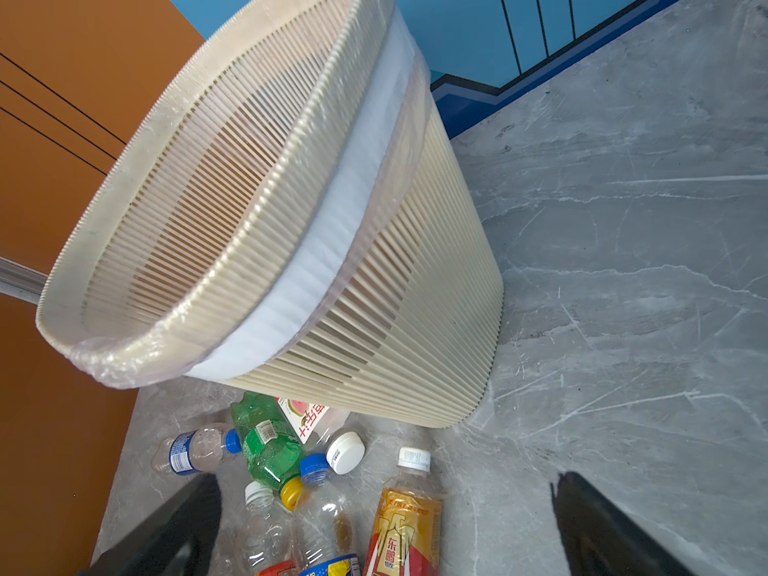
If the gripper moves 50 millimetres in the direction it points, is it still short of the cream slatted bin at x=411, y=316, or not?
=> Yes.
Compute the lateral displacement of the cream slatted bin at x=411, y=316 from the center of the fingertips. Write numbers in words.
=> Eighteen millimetres to the right.
